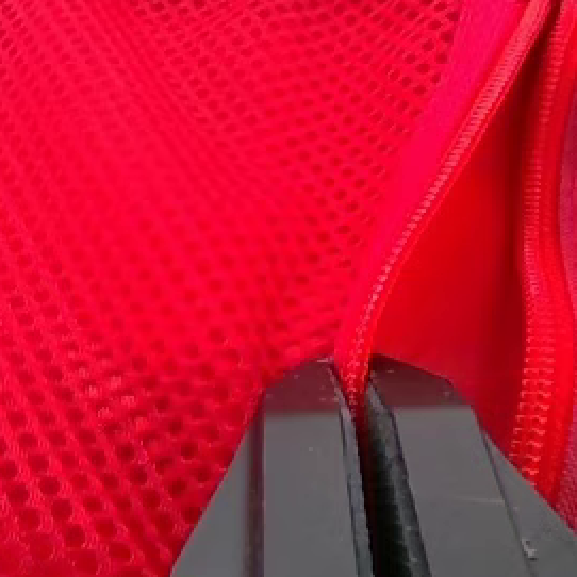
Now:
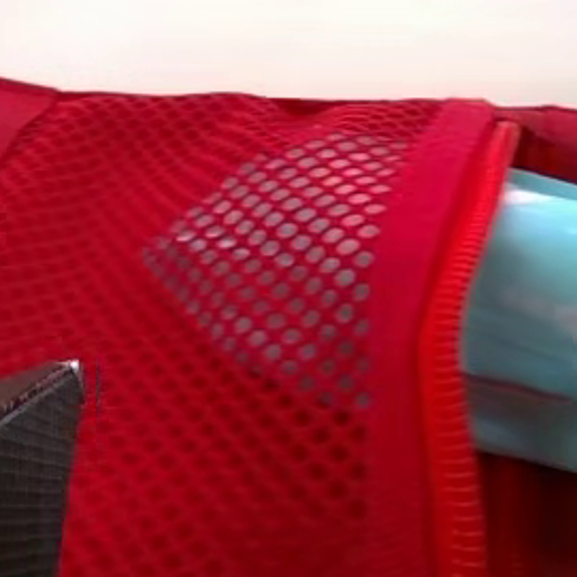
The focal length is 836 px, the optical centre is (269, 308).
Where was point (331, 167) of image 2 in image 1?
moved
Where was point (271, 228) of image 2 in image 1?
moved
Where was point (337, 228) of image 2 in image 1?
moved
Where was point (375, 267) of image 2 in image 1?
moved
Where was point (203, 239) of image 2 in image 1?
moved
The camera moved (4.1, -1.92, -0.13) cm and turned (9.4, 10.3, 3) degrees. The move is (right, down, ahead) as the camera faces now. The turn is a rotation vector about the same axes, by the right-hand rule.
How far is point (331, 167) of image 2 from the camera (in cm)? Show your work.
Same point in image 1: it moved, so can't triangulate
Depth ≈ 14.6 cm
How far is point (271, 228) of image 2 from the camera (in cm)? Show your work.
Same point in image 1: it moved, so can't triangulate
Depth ≈ 14.1 cm
